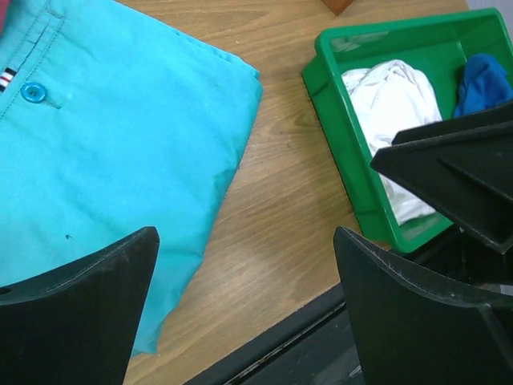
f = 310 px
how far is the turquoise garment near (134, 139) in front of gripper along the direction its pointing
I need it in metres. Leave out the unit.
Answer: 0.122
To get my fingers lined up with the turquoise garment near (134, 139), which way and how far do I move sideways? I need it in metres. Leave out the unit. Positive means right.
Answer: -0.097
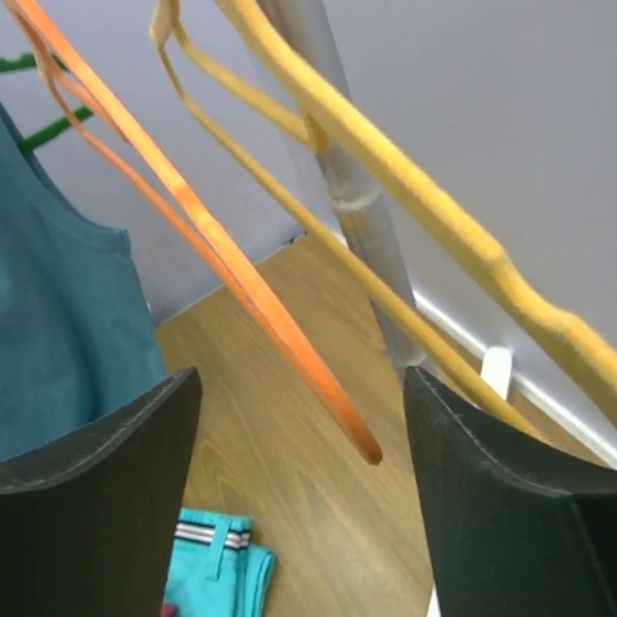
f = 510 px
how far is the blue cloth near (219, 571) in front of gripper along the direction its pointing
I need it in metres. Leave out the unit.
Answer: 0.030
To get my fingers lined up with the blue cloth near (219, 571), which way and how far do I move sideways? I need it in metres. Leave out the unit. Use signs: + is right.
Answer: -0.084
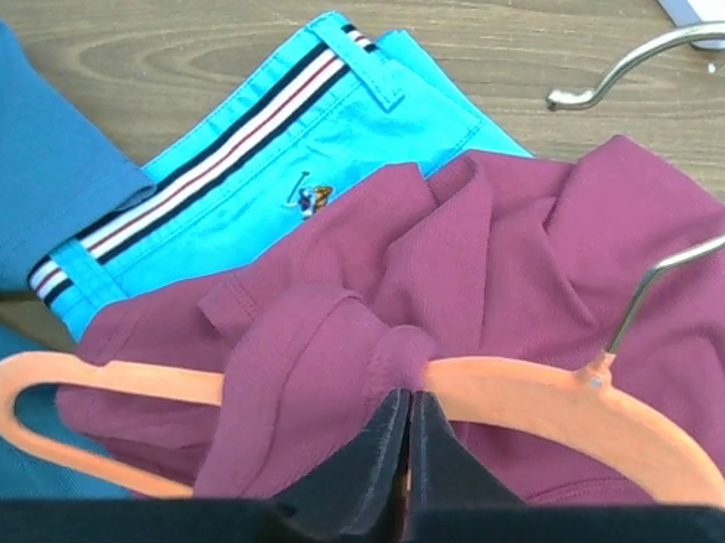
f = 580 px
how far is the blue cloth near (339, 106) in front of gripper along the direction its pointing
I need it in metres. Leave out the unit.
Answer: 0.183
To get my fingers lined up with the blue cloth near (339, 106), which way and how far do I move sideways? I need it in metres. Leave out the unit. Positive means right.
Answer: -0.041
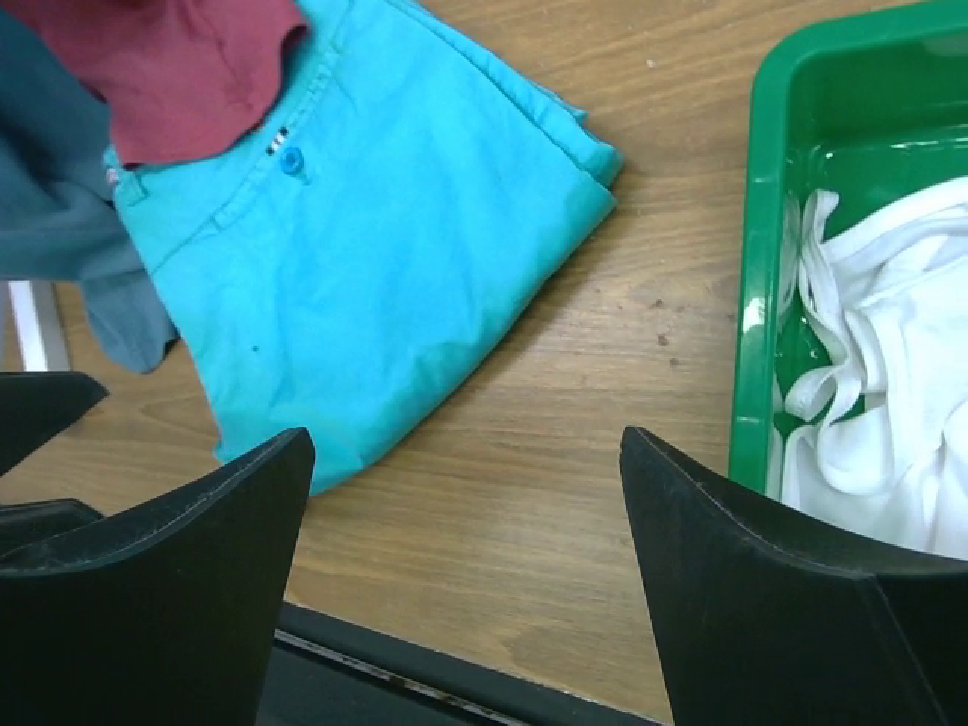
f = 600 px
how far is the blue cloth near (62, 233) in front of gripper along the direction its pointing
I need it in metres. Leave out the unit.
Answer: 0.250
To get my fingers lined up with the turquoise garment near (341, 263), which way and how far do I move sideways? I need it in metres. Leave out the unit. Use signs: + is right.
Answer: -0.073
